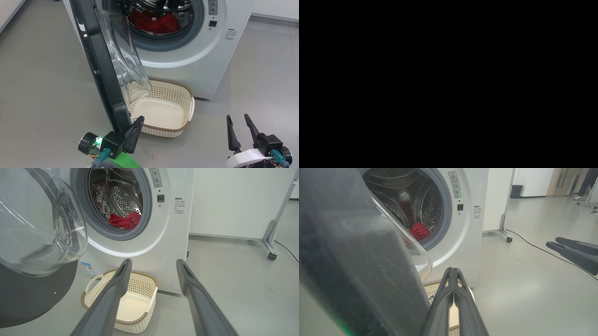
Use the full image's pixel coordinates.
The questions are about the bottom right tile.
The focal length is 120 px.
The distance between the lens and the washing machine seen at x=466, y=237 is 473mm.
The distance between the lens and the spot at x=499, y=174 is 927mm.
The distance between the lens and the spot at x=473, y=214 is 431mm.
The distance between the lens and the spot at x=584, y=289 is 643mm.
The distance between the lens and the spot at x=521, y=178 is 2711mm.
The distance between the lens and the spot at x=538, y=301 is 602mm.
